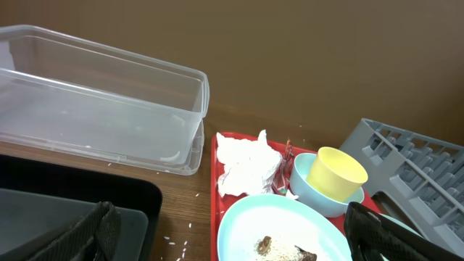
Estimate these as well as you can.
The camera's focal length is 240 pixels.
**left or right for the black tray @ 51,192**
left

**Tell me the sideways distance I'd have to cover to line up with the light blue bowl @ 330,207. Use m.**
Maybe 0.144 metres right.

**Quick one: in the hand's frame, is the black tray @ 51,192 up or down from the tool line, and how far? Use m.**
The gripper should go 0.103 metres down.

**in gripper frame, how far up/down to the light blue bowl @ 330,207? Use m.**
Go 0.179 metres down.

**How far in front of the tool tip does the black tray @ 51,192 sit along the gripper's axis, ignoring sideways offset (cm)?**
Approx. 13.1 centimetres.

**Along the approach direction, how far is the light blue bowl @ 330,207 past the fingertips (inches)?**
Close to 7.4 inches.

